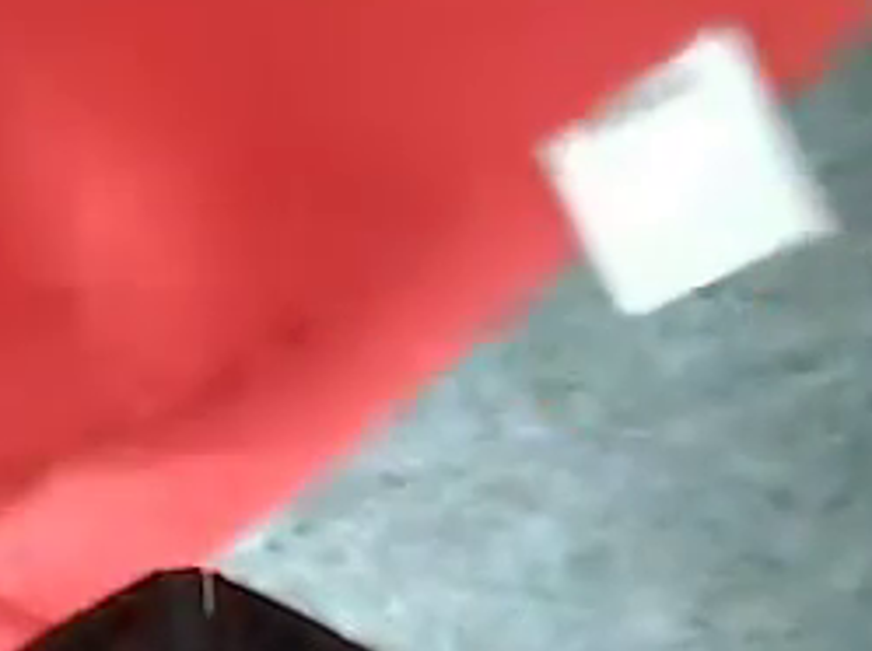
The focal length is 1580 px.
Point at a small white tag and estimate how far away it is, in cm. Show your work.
Location: (688, 173)
Edges: (576, 227), (787, 124)
Span in the image = √((787 - 576)² + (227 - 124)²) = 235 px
Real span ≈ 2.0 cm
Depth = focal length × real span / span in the image = 1580 × 2.0 / 235 = 13.4 cm
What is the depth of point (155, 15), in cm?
12.3
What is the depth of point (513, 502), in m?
0.16
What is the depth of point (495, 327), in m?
0.14
